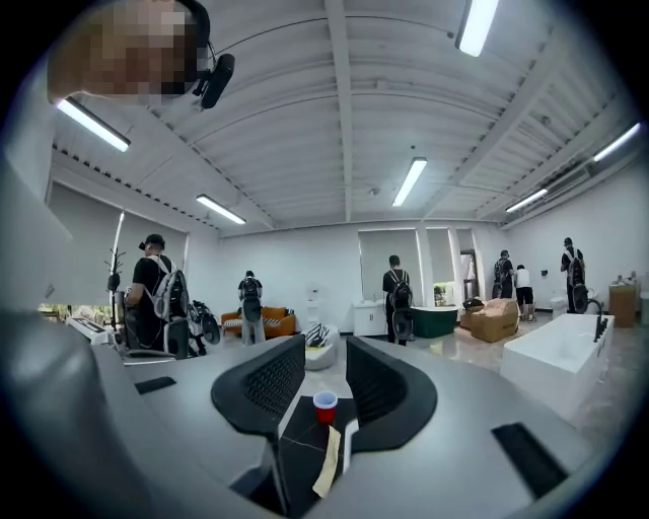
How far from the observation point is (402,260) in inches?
136.81

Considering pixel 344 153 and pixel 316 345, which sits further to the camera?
pixel 316 345

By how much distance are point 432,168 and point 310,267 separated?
3.12 metres

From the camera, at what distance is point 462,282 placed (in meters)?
3.09

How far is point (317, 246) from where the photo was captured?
12.228ft

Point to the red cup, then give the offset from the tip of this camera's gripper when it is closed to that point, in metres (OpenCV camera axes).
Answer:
(326, 403), offset (0.008, 0.437, 0.310)

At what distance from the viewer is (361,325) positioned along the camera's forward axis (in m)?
2.89

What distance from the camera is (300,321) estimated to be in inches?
137.94

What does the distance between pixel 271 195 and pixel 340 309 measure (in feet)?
9.25

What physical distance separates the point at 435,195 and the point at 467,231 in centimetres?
184.8

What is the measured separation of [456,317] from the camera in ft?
8.33

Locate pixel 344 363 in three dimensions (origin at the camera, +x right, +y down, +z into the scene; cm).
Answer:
(28.5, 156.0, 210.0)

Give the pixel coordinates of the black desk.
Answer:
[296, 438]

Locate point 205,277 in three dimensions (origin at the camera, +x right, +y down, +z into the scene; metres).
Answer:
(-3.325, 0.424, 3.600)

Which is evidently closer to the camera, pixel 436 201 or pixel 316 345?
pixel 316 345

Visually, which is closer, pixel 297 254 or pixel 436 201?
pixel 436 201

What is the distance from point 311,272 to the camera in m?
3.65

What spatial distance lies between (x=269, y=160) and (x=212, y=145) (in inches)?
30.52

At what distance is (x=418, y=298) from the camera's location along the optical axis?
129.52 inches
